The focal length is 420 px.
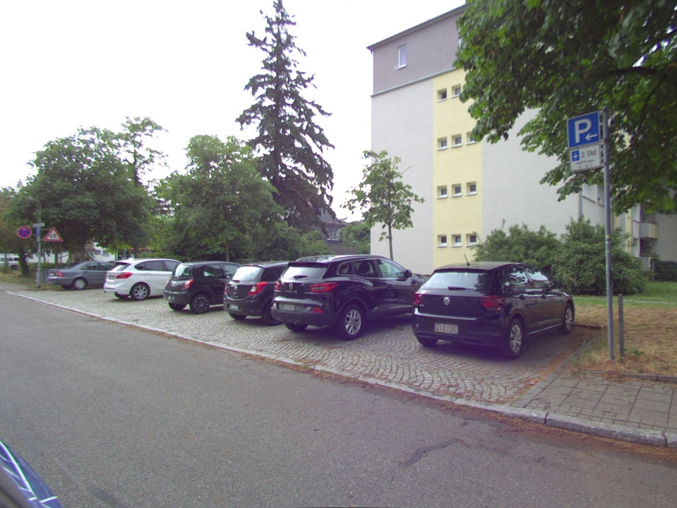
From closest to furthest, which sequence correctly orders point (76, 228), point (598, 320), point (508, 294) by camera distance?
1. point (508, 294)
2. point (598, 320)
3. point (76, 228)

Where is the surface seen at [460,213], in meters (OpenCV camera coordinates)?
(6.83, -2.18, 23.40)

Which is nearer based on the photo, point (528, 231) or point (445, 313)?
point (445, 313)

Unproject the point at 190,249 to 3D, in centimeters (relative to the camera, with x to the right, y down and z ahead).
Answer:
(-1219, -31, 3521)

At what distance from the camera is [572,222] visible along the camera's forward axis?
19523 mm

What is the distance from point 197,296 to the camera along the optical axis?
39.6 ft

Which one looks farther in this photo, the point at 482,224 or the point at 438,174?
the point at 438,174

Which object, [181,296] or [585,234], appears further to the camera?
[585,234]

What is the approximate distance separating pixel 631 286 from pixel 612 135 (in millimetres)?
13194

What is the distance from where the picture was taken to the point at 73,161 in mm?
24575

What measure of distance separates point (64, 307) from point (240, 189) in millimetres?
8757

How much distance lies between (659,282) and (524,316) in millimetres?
18927

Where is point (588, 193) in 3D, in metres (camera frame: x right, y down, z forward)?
(13.34, -3.12, 22.15)

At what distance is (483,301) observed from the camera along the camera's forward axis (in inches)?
236

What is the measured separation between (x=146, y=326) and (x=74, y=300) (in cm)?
873

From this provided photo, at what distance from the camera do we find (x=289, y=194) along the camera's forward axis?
1827 inches

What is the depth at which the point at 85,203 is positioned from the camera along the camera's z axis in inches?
866

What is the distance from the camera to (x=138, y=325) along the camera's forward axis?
10506mm

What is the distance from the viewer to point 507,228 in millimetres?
21591

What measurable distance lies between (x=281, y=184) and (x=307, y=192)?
3.08 meters

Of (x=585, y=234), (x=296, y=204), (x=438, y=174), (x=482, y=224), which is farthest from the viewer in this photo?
(x=296, y=204)

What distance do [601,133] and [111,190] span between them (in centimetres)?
2620

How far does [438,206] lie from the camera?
2431cm
